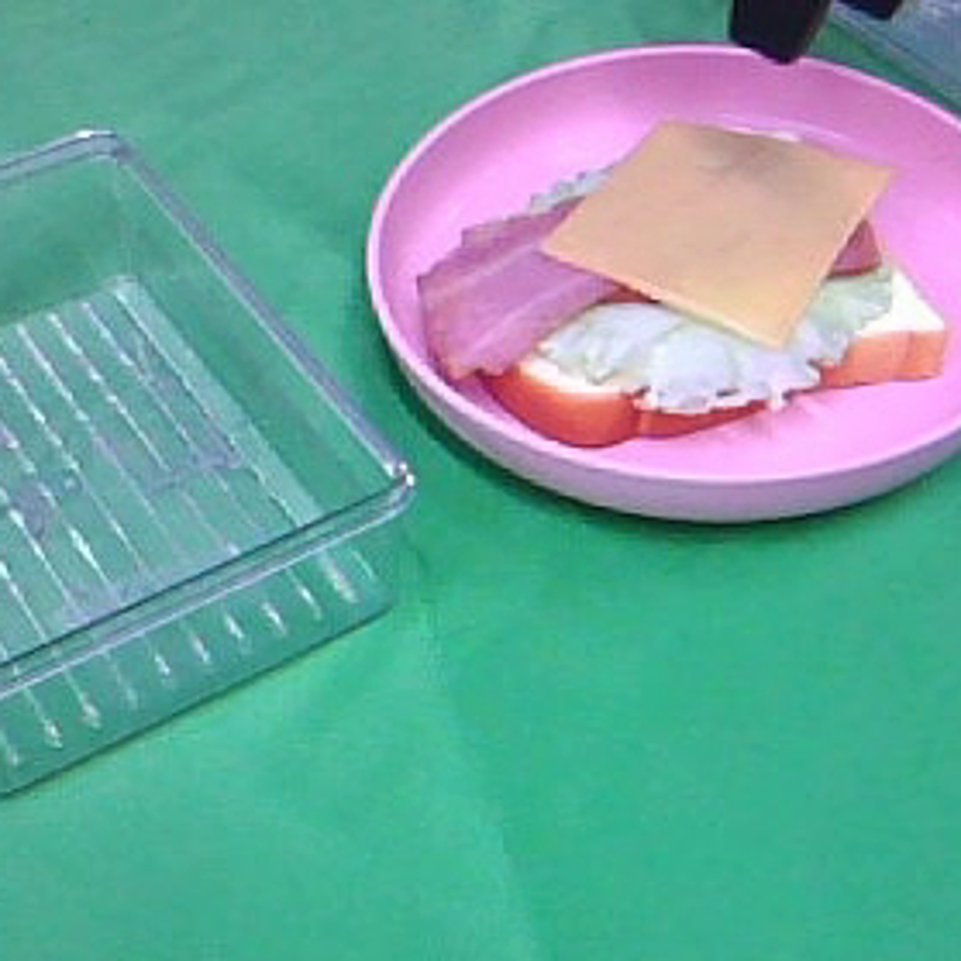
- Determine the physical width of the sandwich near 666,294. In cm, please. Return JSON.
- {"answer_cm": 13.9}
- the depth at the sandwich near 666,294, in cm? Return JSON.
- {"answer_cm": 49.5}
